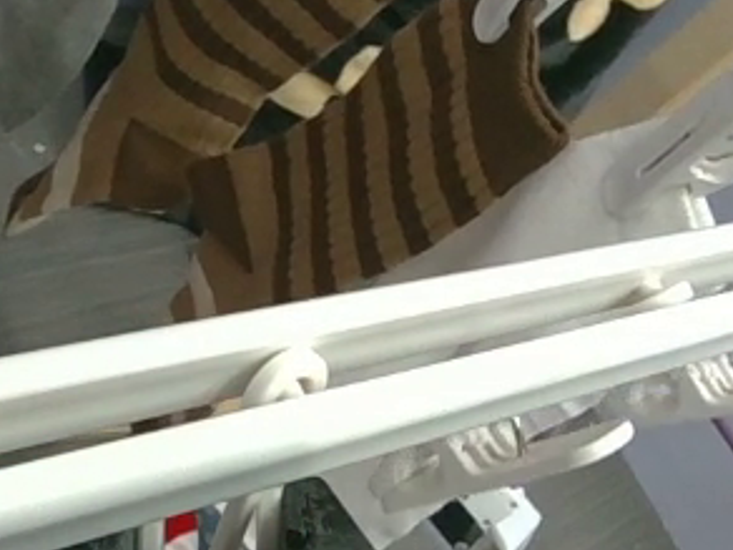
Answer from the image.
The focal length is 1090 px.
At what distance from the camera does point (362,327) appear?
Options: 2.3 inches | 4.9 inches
4.9 inches
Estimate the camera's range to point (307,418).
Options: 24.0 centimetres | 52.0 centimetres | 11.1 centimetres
11.1 centimetres
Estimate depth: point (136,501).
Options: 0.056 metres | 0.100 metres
0.100 metres
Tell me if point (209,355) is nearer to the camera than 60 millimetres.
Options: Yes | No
No
